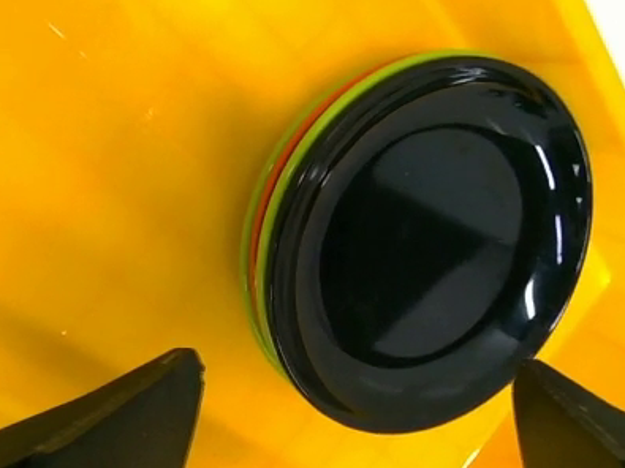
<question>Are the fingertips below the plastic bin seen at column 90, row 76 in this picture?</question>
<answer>Yes.</answer>
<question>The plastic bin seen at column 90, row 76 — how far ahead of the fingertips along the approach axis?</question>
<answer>89 millimeters ahead.</answer>
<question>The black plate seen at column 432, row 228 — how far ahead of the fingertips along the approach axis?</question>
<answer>81 millimeters ahead.</answer>
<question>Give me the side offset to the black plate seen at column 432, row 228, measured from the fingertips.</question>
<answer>Approximately 25 millimeters right.</answer>
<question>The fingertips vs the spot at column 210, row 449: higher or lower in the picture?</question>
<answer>In the picture, the fingertips appear higher than the spot at column 210, row 449.</answer>
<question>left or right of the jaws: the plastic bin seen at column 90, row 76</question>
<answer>Pretty sure it's left.</answer>
